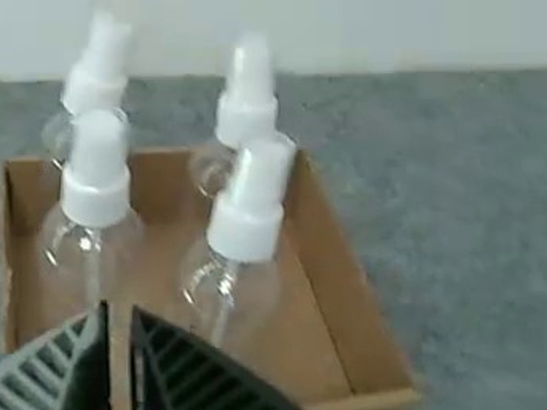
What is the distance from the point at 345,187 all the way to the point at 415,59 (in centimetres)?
16.6

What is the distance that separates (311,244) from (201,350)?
1.019 ft

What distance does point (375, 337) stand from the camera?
36.4cm

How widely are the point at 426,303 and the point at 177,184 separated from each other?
16.1 cm

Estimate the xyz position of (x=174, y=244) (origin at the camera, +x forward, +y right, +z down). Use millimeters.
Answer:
(420, -58, 24)

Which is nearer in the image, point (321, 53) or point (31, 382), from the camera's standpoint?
point (31, 382)

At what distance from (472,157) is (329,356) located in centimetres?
20.6

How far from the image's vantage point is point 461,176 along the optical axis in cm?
51.6

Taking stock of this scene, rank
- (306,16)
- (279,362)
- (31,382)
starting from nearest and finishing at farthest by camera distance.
1. (31,382)
2. (279,362)
3. (306,16)

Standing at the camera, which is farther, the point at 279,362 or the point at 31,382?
the point at 279,362

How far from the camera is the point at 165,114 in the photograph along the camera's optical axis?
51.0 cm

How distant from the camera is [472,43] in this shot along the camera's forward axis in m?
0.598

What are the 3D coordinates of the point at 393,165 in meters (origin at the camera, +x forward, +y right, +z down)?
(0.509, 0.082, -0.027)

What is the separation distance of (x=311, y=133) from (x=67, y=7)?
19.3 centimetres

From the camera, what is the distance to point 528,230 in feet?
1.600

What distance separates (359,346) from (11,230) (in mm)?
201

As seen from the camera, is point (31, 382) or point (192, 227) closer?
point (31, 382)

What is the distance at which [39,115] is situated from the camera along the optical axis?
1.566 feet

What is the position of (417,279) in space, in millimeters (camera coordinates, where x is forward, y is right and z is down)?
(445, 85, 45)

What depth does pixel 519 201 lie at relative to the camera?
0.506 metres

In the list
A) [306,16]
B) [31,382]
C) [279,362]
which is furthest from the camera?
[306,16]

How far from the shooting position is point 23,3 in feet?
1.582

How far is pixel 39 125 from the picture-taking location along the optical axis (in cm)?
47.3
